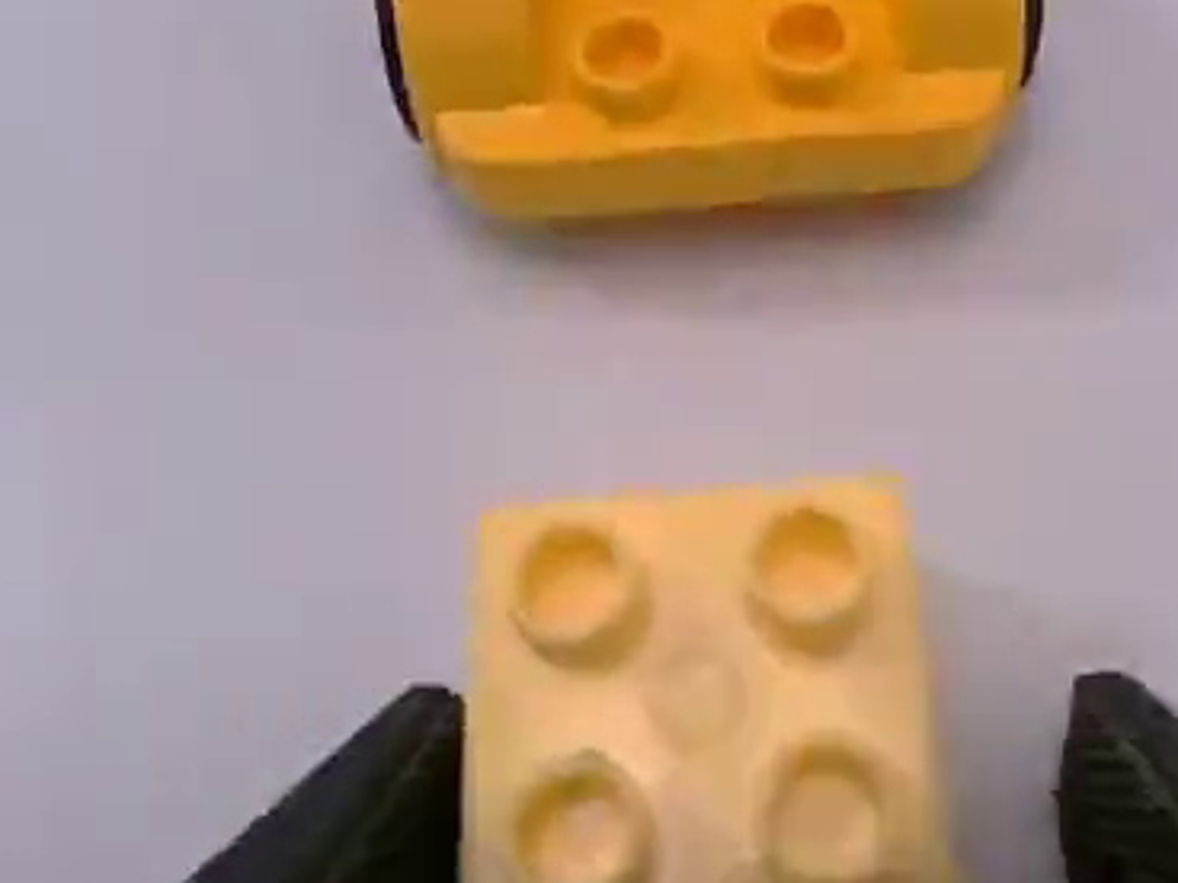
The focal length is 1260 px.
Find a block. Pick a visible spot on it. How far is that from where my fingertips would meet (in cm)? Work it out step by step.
Where the fingertips would meet: at (775, 753), depth ~ 9.5 cm
Block: at (699, 743), depth ~ 8.0 cm
Ahead = object depth - fingertip depth = 8.0 - 9.5 = -1.5 cm
Right of the fingertips ~ -0.5 cm
Down from the fingertips ~ -0.6 cm
Total distance = sqrt(ahead**2 + right**2 + down**2) = sqrt((-1.5)**2 + (-0.5)**2 + (-0.6)**2) = 1.7 cm
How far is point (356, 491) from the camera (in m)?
0.12
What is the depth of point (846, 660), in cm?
8.2
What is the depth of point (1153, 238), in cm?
12.7
